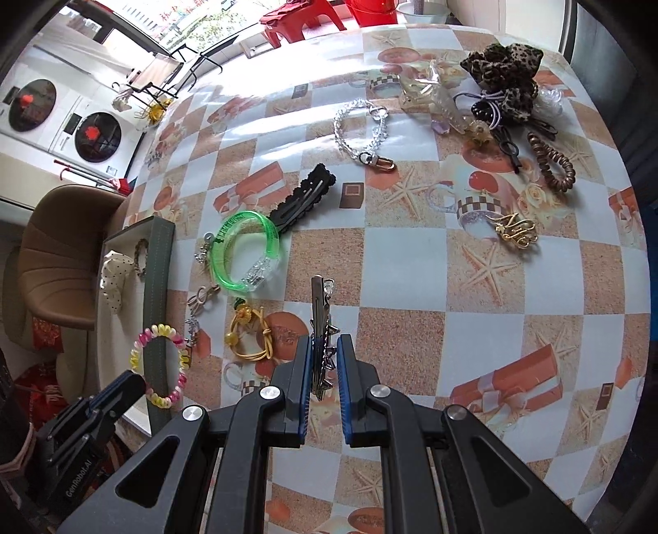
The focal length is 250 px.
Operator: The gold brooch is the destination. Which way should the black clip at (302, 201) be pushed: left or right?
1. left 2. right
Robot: 2
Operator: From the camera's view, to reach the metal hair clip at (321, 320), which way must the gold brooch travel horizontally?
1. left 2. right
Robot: 1
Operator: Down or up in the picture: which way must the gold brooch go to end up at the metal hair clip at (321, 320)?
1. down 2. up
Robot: 1
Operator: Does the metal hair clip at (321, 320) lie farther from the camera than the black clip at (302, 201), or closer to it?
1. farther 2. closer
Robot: 2
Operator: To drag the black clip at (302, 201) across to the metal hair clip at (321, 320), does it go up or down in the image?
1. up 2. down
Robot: 2
